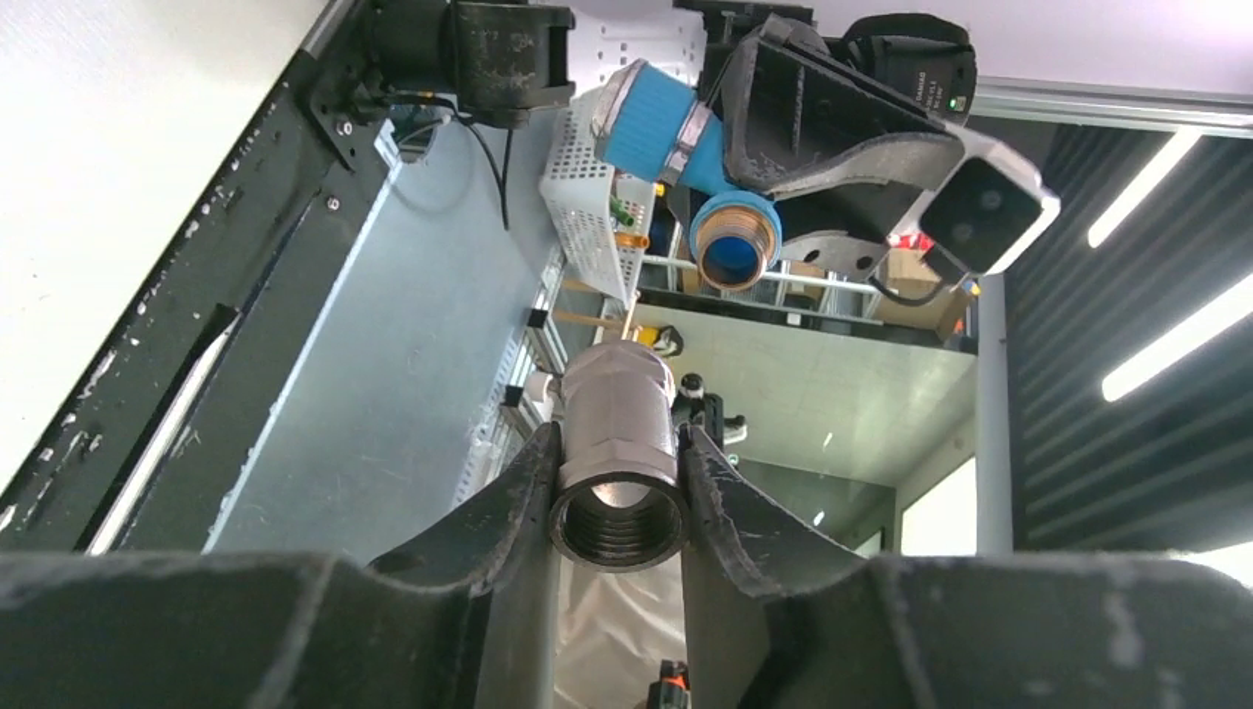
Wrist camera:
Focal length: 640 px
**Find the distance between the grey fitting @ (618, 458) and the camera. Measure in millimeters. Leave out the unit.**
112

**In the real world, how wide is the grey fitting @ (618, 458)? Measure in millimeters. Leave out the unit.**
21

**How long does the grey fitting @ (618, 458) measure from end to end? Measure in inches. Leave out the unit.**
1.9

